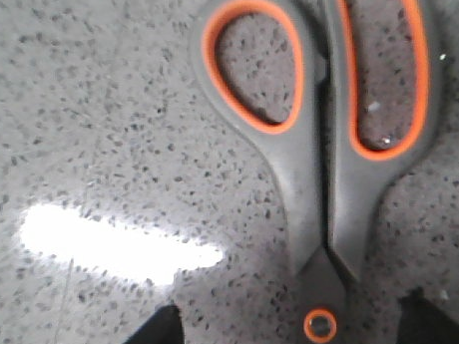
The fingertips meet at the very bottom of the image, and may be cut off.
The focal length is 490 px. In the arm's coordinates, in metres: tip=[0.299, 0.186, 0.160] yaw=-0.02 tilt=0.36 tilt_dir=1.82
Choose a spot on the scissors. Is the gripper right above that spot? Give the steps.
Scissors: at (328, 227)
Going straight down, the gripper lands at: (308, 301)
Error right in the image ≈ 0.008 m
Error up in the image ≈ 0.024 m
Image right, in the arm's axes = (cos(yaw), sin(yaw)) = (cos(-0.02), sin(-0.02)) = (1.000, -0.020)
Image up, in the arm's axes = (-sin(yaw), cos(yaw)) = (0.020, 1.000)
Move = error right * image right + error up * image up = 0.008 * (1.000, -0.020) + 0.024 * (0.020, 1.000) = (0.008, 0.024) m
Target = tip + move = (0.299, 0.186) + (0.008, 0.024) = (0.307, 0.210) m
Length of the move = sqrt(0.008^2 + 0.024^2) = 0.025 m
Lined up (within 0.02 m)? 0.025 >= 0.02, so no
